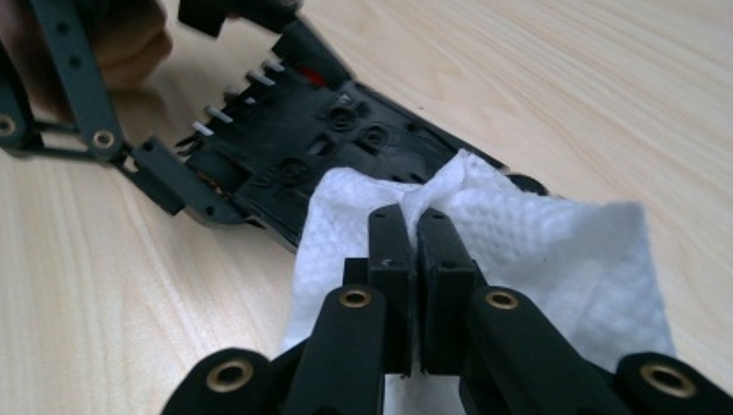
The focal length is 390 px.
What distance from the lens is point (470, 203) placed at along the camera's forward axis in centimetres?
9.9

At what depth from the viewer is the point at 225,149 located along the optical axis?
12.9 cm

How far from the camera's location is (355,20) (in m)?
0.248

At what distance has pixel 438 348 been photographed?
73mm

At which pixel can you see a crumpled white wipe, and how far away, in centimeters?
(541, 253), 9.7 centimeters

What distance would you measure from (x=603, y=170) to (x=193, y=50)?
0.783 ft

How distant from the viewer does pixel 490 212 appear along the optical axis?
3.88 inches

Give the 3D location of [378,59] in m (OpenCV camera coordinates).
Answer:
(0.007, -0.086, 0.222)

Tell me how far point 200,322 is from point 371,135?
91 millimetres

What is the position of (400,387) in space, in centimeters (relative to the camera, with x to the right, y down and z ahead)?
(0.7, 3.8, 8.2)

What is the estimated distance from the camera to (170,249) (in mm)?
156

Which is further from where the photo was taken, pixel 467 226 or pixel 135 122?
pixel 135 122

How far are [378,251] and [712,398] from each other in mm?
53

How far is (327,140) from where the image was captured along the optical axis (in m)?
0.136

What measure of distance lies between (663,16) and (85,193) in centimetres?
33.1

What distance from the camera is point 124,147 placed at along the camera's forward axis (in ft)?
0.385

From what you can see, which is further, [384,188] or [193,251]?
[193,251]

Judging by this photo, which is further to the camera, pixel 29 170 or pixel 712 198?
pixel 29 170
